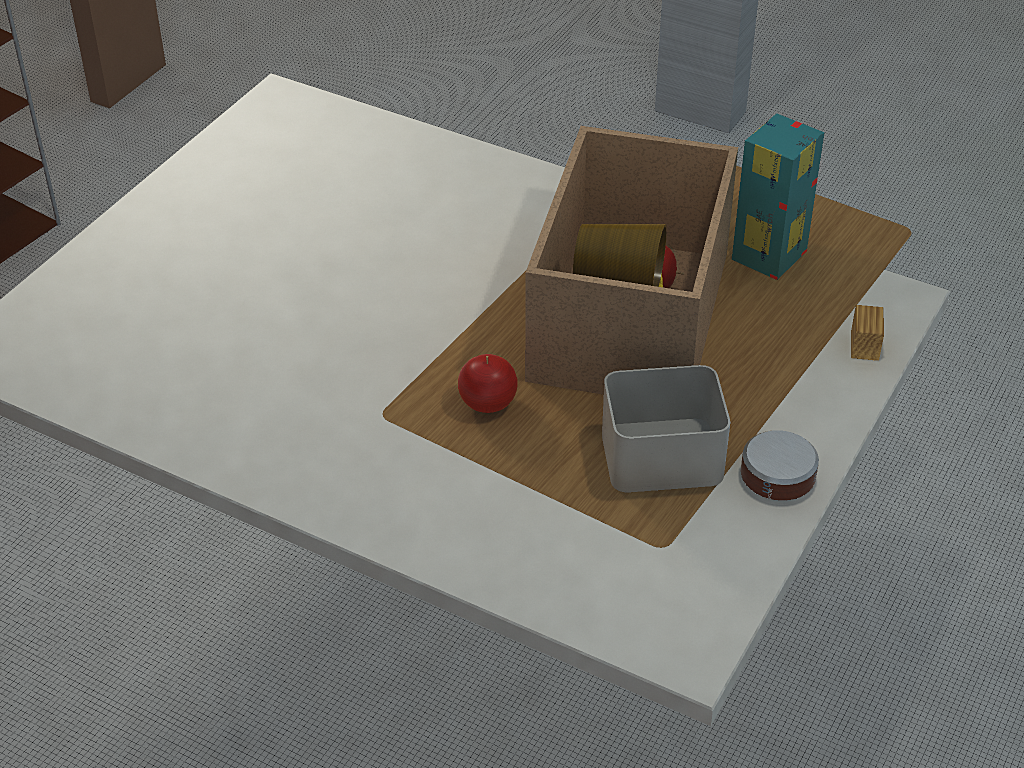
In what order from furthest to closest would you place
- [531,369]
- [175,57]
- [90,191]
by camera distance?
1. [175,57]
2. [90,191]
3. [531,369]

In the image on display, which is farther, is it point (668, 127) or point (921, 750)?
point (668, 127)

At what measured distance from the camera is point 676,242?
2207 mm

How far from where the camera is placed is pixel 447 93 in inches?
153.46

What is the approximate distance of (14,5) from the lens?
4189 mm

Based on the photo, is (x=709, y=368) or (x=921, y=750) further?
(x=921, y=750)

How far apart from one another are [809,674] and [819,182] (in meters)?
1.326

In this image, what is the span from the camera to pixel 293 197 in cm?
230.6

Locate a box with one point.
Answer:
[776, 195]

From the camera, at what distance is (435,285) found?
2.168m

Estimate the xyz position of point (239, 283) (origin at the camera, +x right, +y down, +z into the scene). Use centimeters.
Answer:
(-35.0, -12.9, 217.2)

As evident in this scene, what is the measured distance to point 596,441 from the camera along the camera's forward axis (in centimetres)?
196.0

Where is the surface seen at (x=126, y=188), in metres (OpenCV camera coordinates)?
(-0.829, -0.421, 3.633)

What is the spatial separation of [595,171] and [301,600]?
100.5cm

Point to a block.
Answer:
(867, 332)

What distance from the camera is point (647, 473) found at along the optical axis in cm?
188.3

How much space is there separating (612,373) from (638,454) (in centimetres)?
11.0

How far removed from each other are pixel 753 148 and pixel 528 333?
37.2cm

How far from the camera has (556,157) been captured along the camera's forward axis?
3.712 metres
